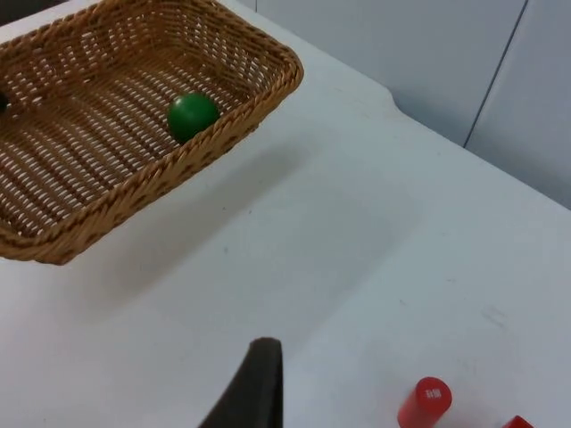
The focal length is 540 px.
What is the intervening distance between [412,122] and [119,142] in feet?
1.312

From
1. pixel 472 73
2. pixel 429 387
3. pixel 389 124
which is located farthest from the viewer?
pixel 389 124

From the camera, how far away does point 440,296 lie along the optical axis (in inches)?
22.24

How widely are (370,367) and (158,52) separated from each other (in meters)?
0.438

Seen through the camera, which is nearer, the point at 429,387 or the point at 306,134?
the point at 429,387

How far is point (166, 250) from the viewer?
0.577 metres

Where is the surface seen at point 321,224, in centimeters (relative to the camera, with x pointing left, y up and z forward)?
(-4.2, 0.6, 61.7)

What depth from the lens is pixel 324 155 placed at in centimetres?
69.2

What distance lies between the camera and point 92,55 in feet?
1.964

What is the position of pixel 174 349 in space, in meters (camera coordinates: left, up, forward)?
(0.102, -0.112, 0.505)

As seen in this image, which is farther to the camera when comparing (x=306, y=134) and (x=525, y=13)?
(x=306, y=134)

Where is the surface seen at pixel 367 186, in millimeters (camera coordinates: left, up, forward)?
(-101, 52, 662)

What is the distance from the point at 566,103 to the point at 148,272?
504 mm

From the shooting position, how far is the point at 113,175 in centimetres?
52.3

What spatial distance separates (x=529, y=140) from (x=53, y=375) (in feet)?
1.971

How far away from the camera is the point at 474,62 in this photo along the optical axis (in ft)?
2.240

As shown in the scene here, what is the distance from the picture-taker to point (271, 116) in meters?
0.735

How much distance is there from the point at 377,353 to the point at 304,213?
0.609 ft

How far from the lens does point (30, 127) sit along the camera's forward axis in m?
0.557

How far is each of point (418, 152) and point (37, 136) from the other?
453mm

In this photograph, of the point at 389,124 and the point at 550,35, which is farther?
the point at 389,124

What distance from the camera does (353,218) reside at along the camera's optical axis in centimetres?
62.7

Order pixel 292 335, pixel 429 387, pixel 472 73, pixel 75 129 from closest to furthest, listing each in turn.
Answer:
pixel 429 387 < pixel 292 335 < pixel 75 129 < pixel 472 73
